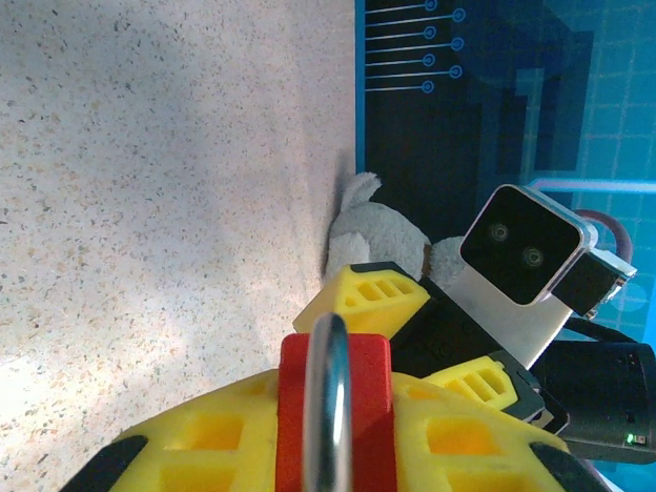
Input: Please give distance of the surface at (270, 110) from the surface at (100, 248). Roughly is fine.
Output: approx. 212 mm
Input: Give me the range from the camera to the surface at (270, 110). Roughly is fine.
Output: approx. 385 mm
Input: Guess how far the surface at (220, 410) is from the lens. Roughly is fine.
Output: approx. 72 mm
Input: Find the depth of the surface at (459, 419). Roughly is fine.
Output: approx. 70 mm
